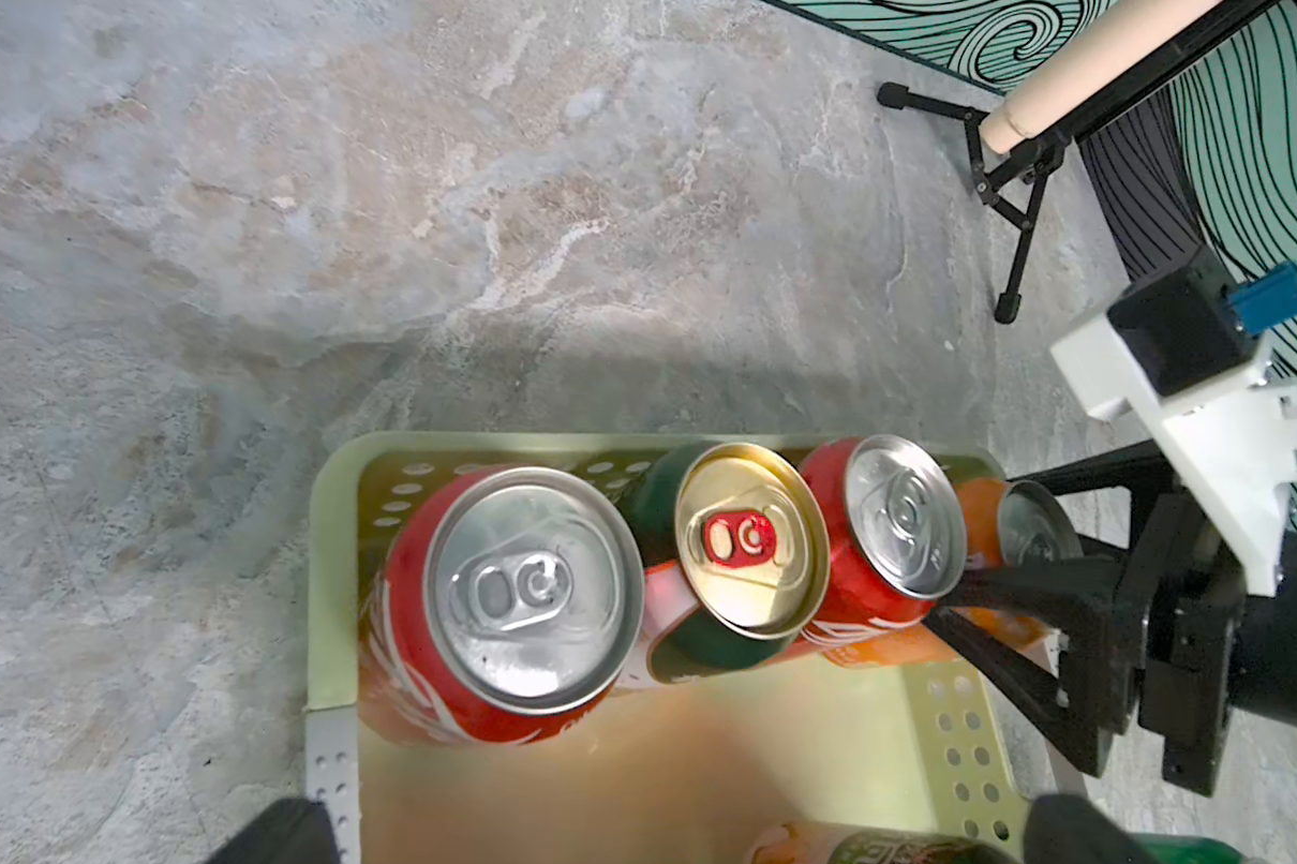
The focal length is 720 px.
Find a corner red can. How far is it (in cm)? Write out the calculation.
Location: (501, 614)
Edge pixels: (366, 601), (641, 609)
Size in the image = sqrt((641 - 366)^2 + (609 - 601)^2) = 275 px
True size ≈ 6.5 cm
Distance = focal length * true size / size in the image = 720 * 6.5 / 275 = 17.0 cm
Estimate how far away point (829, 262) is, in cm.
46.1
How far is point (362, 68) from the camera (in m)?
0.33
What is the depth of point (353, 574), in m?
0.18
